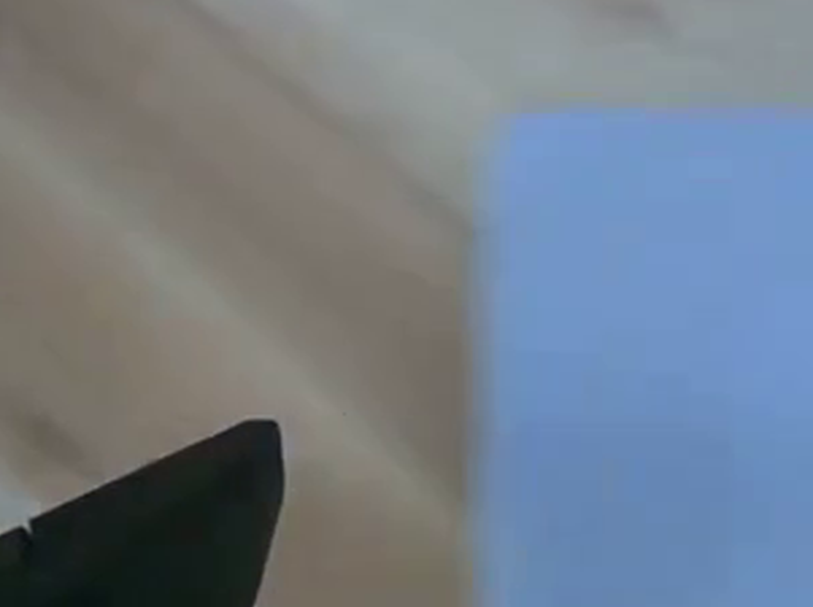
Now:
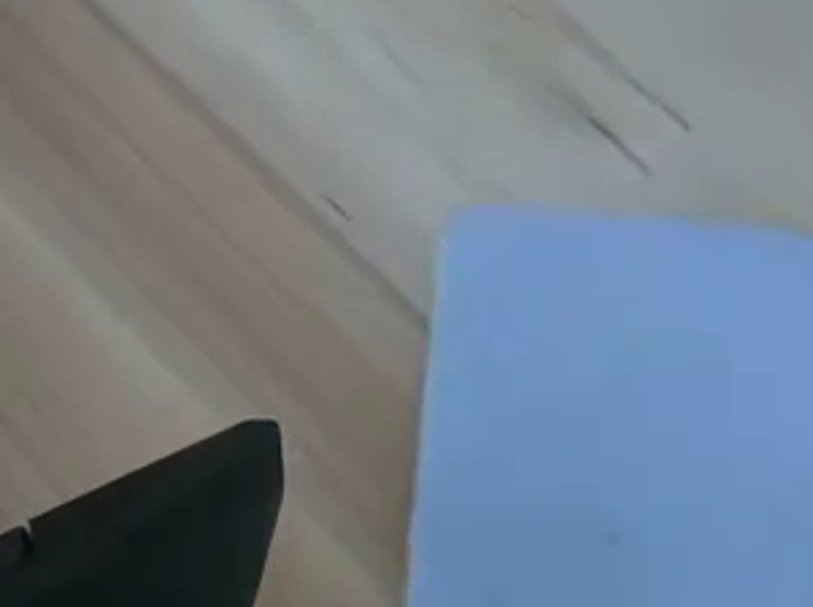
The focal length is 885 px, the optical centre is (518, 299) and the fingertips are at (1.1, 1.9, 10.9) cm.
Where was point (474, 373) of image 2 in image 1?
[525, 285]
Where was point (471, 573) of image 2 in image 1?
[540, 490]
